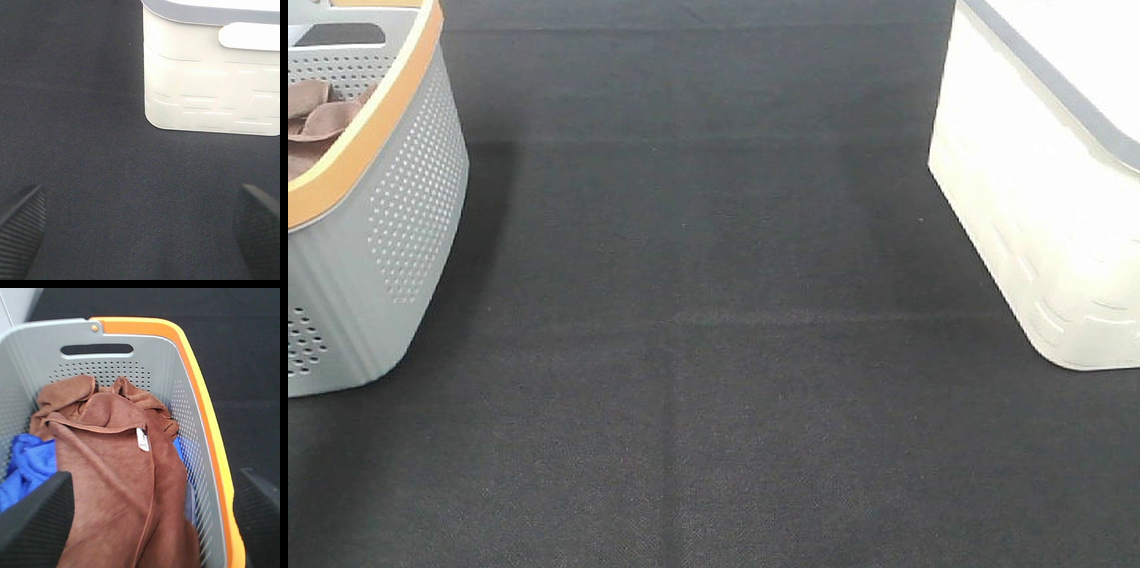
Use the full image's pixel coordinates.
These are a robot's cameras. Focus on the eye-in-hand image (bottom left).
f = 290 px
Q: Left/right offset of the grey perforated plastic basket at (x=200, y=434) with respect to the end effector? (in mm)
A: right: 59 millimeters
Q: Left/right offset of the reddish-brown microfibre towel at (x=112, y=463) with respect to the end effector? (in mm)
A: left: 51 millimeters
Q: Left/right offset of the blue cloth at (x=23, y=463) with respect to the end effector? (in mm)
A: left: 170 millimeters
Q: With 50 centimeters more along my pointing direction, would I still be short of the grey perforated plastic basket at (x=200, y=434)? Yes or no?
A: no
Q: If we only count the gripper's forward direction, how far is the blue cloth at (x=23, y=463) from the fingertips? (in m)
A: roughly 0.241 meters
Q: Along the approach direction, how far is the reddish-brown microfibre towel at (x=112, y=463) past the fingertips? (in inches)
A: roughly 9.5 inches
